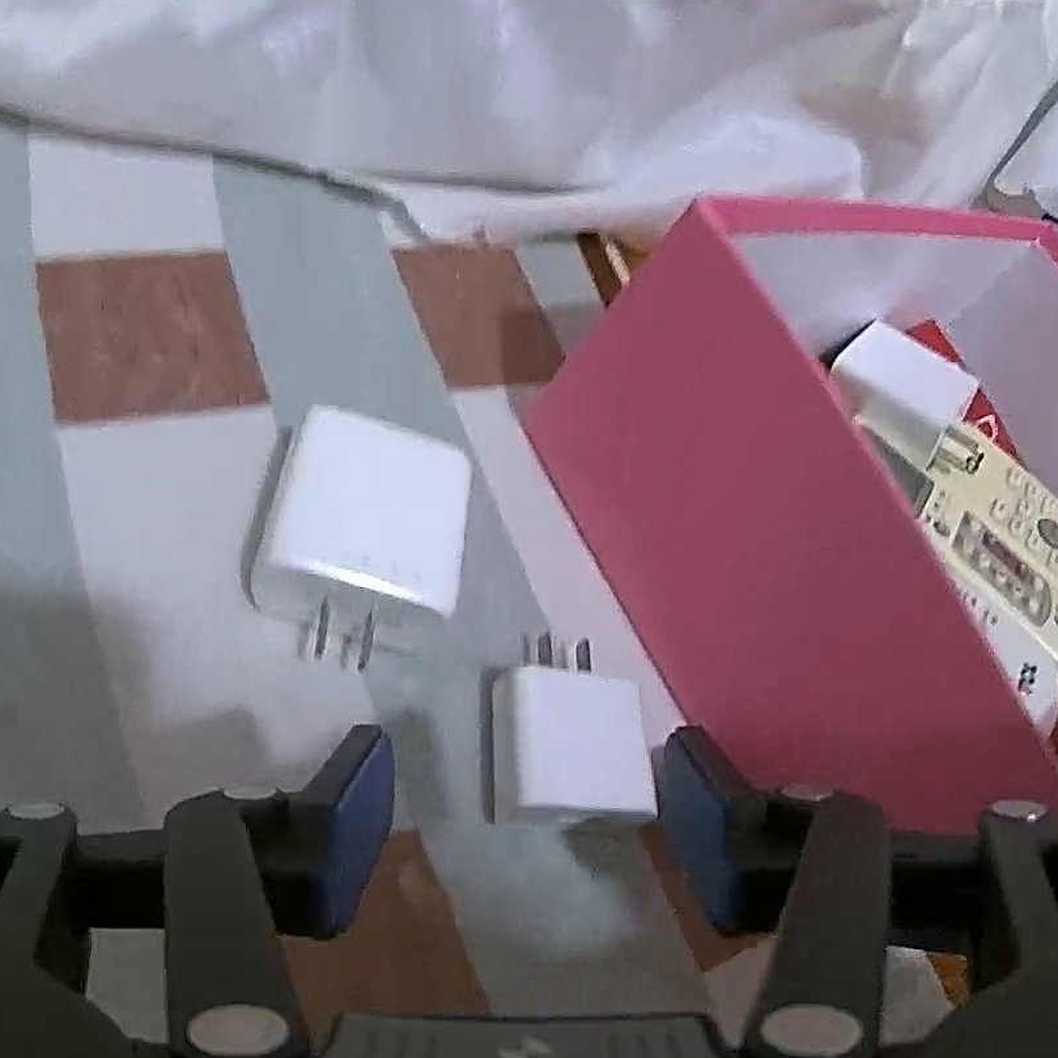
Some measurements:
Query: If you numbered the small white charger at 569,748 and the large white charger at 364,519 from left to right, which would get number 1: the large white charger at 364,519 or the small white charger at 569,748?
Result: the large white charger
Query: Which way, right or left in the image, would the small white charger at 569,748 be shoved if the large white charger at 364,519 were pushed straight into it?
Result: right
